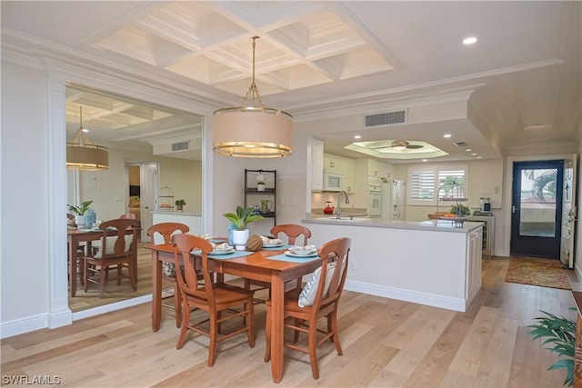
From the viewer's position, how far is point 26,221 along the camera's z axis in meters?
3.03

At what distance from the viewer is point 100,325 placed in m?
3.24

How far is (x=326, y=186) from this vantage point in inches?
250

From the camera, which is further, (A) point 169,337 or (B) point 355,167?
(B) point 355,167

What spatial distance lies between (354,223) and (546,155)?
530 centimetres

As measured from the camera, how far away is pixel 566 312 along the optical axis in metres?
3.82

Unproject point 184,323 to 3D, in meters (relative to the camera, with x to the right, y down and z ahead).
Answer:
(-0.86, 1.04, 2.73)

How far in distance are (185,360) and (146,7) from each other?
2.54 meters

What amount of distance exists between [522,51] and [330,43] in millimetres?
1576

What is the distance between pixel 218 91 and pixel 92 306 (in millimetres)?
2741

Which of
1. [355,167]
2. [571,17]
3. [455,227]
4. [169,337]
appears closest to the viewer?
[571,17]

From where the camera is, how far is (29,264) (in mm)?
3057

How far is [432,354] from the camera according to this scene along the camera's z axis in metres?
2.73

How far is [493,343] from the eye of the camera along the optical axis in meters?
2.97

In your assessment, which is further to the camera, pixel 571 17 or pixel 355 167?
pixel 355 167

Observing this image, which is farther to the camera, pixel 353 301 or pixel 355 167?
pixel 355 167

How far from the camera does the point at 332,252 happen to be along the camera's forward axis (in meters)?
2.33

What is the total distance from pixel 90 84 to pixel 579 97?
542cm

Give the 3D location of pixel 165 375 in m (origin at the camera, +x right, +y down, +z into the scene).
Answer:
(-0.87, 1.26, 2.36)

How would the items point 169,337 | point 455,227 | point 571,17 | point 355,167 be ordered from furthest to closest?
1. point 355,167
2. point 455,227
3. point 169,337
4. point 571,17

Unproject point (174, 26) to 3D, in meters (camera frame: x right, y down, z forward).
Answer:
(-0.93, -1.33, 2.70)

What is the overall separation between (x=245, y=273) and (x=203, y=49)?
191cm

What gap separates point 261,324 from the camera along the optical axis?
132 inches
